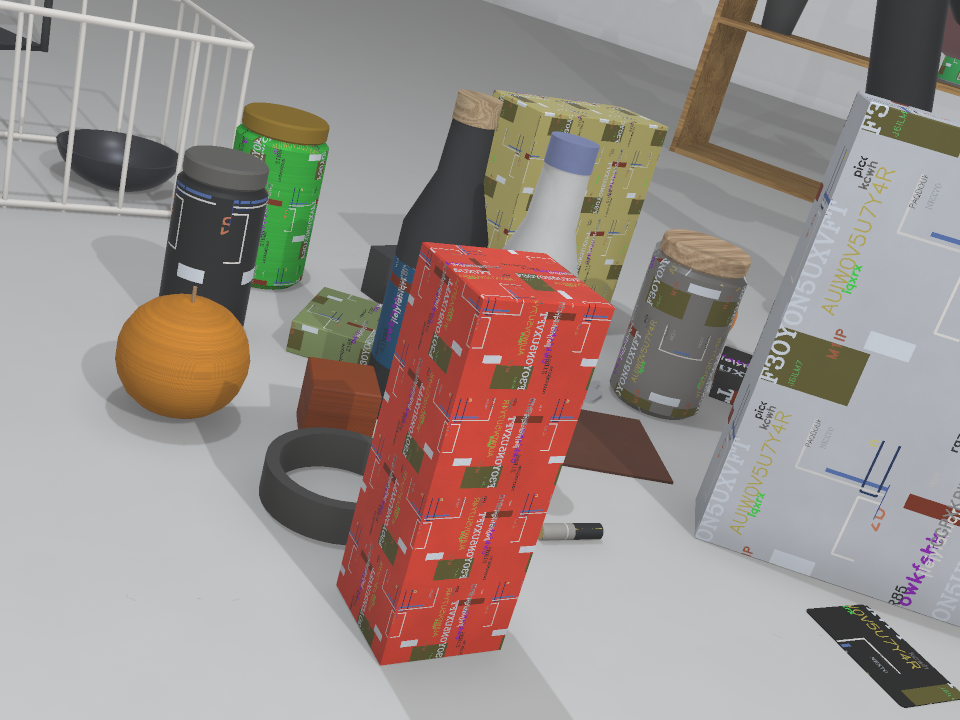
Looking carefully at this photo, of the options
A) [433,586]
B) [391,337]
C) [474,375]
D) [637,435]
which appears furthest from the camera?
[637,435]

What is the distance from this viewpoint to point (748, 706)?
561 millimetres

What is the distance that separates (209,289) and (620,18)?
3542 mm

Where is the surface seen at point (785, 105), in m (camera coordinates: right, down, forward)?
(1.034, -0.861, 3.584)

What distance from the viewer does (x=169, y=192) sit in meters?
1.078

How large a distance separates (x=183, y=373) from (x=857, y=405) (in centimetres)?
41.3

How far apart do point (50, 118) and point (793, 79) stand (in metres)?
3.074

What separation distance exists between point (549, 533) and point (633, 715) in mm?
146

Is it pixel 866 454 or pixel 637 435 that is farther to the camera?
pixel 637 435

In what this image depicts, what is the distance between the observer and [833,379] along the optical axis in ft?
2.148

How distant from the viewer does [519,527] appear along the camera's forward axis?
0.512m

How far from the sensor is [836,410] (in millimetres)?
661

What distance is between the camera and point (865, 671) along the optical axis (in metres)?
0.620

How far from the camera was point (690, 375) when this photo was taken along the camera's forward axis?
0.860 meters

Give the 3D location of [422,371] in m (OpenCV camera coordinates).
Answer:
(-0.026, 0.005, 0.484)

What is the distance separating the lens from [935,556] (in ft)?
2.234
